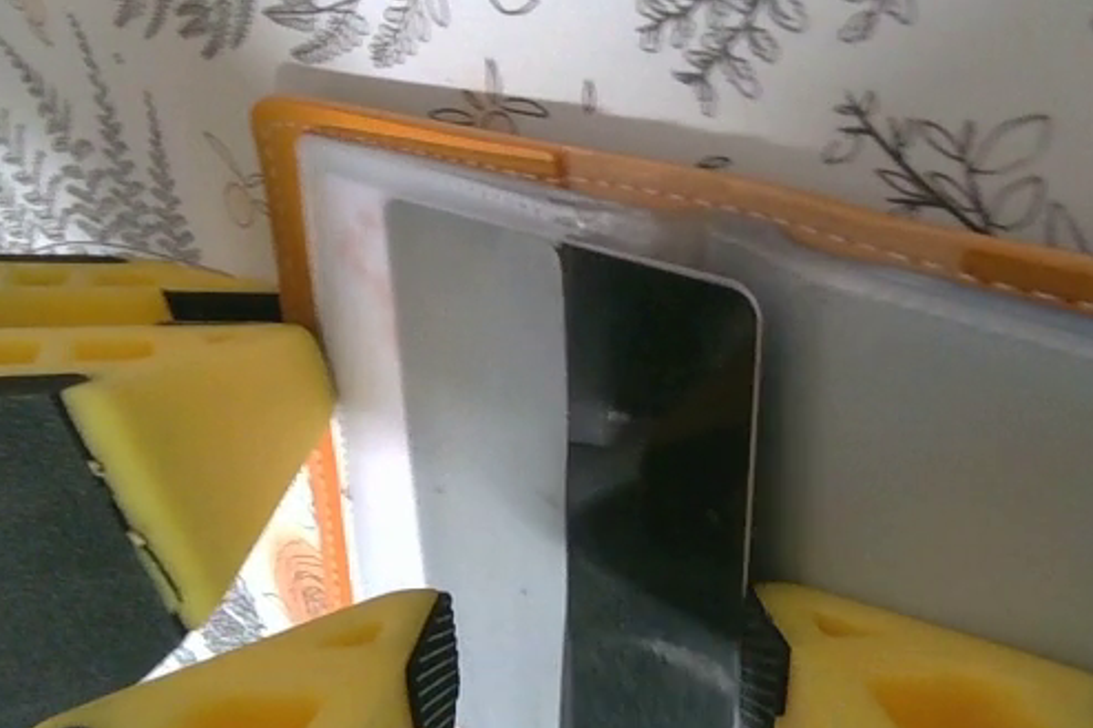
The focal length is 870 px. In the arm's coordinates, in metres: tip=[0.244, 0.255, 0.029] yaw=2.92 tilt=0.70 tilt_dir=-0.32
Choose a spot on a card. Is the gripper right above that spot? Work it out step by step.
Card: at (649, 408)
Going straight down, the gripper lands at: (634, 592)
Gap right in the picture ≈ 0.002 m
Gap up in the picture ≈ 0.023 m
Picture right, in the arm's axes = (cos(yaw), sin(yaw)) = (cos(2.92), sin(2.92)) = (-0.976, 0.220)
Picture up, in the arm's axes = (-sin(yaw), cos(yaw)) = (-0.220, -0.976)
Move = gap right × picture right + gap up × picture up = 0.002 × (-0.976, 0.220) + 0.023 × (-0.220, -0.976) = (-0.007, -0.022) m
Target = tip + move = (0.244, 0.255) + (-0.007, -0.022) = (0.237, 0.233) m
Length of the move = √((-0.007)² + (-0.022)²) = 0.023 m
Lined up (within 0.02 m)? 0.023 ≥ 0.02, so no
